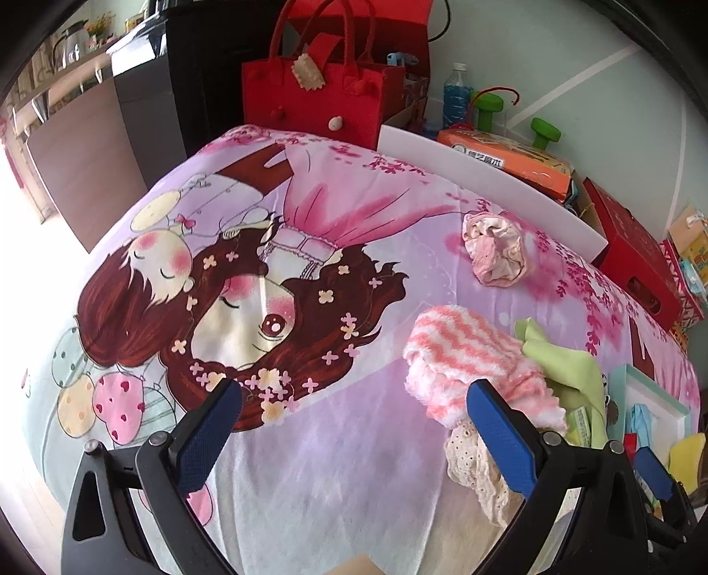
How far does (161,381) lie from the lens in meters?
0.16

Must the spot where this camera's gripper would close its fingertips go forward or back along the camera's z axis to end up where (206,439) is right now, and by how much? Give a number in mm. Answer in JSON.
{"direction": "back", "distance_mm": 57}

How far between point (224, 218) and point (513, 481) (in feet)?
0.94

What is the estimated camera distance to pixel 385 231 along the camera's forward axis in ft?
0.86

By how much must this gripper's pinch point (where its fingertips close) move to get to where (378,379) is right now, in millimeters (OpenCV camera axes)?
(18, 18, 54)

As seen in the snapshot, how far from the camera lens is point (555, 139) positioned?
15.04 inches

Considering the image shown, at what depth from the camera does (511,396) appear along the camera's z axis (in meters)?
0.14

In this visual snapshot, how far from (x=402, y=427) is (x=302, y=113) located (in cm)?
48.8

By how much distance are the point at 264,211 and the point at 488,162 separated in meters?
0.34

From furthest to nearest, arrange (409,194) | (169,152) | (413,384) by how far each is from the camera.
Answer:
(169,152) → (409,194) → (413,384)

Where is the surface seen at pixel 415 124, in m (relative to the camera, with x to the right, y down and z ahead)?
(0.138, -0.396, 0.490)

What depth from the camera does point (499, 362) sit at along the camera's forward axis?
153 millimetres

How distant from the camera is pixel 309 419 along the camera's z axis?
166 mm

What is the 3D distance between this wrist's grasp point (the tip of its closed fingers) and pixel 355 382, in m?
0.06

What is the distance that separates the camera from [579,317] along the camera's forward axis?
0.785ft

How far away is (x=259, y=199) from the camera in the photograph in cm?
26.2

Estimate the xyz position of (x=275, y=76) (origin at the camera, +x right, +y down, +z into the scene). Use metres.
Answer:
(-0.135, -0.399, 0.336)

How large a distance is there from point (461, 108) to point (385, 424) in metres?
0.61

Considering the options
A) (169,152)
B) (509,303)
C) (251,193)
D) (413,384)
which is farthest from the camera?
(169,152)

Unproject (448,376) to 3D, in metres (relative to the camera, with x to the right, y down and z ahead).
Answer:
(0.055, 0.041, 0.145)

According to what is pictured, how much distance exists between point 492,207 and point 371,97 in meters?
0.24

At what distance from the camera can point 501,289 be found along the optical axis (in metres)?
0.24

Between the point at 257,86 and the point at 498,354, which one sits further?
the point at 257,86

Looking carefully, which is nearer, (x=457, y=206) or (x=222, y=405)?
(x=222, y=405)

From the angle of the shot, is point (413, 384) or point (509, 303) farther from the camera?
point (509, 303)

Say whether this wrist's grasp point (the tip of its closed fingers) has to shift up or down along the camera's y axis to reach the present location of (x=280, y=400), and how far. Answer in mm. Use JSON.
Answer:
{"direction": "down", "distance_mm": 29}

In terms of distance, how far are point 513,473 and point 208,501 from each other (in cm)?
17.6
